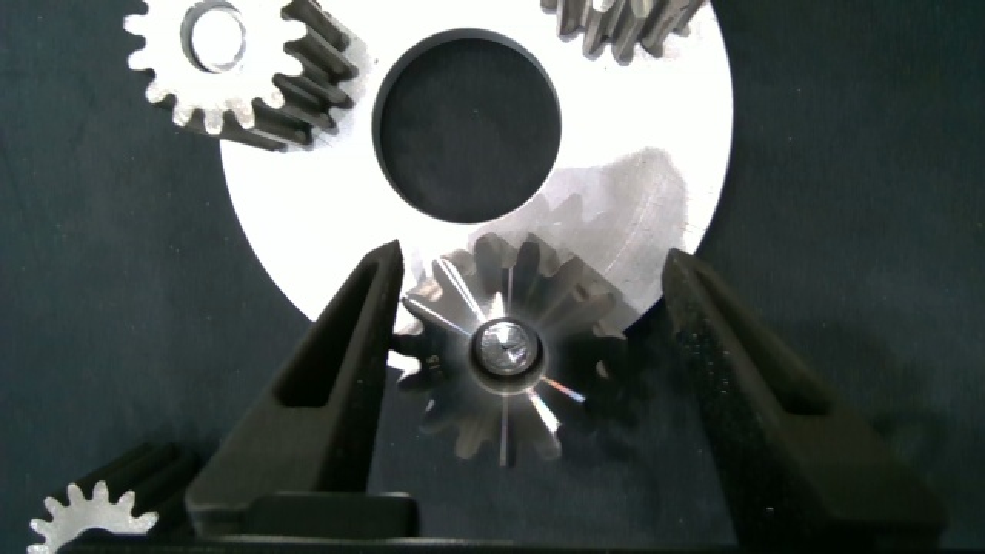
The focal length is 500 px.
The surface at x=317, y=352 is 5.6 centimeters above the table.
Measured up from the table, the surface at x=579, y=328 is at 3.5 centimeters.
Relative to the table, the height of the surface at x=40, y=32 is 0.0 centimeters.
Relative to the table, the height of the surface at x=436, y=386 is 3.4 centimeters.
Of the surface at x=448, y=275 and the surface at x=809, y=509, the surface at x=809, y=509 is higher.
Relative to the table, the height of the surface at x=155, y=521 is 2.4 centimeters.
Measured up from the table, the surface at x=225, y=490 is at 8.3 centimeters.
